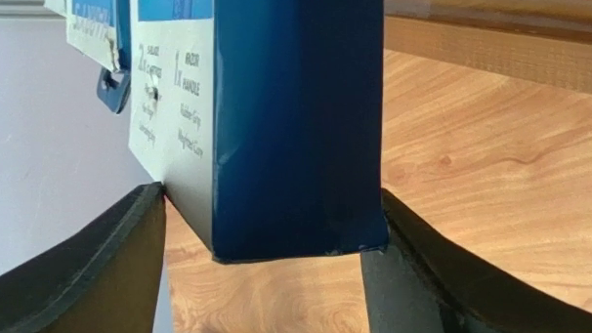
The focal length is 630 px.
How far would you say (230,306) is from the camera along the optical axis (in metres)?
0.716

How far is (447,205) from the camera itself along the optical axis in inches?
14.28

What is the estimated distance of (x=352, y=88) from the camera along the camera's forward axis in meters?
0.102

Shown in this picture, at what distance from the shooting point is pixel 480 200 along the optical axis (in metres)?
0.339

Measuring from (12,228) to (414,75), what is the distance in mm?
770

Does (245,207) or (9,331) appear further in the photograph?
(245,207)

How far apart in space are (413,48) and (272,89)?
257mm

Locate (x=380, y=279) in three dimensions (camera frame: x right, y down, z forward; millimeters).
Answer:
(15, 20, 113)

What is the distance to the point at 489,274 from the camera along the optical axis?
9.3cm

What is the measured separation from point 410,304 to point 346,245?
0.062ft

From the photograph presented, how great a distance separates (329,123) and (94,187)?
3.147ft

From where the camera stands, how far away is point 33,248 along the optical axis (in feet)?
3.124

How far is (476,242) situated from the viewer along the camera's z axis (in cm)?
34.6

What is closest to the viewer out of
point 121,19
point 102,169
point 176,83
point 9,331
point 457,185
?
point 9,331

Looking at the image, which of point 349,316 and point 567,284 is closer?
point 567,284

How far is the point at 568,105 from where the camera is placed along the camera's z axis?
11.16 inches

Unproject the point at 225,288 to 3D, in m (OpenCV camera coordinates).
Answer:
(-0.082, 0.138, 0.726)

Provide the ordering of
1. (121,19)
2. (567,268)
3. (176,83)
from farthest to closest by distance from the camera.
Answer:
(567,268), (121,19), (176,83)

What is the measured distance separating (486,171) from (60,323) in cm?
28.8

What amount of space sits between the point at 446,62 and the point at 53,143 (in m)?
0.790

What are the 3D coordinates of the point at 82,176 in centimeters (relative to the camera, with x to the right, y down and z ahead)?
(-34.3, 1.5, 99.7)

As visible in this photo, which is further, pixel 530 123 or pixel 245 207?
pixel 530 123

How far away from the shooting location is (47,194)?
971 millimetres
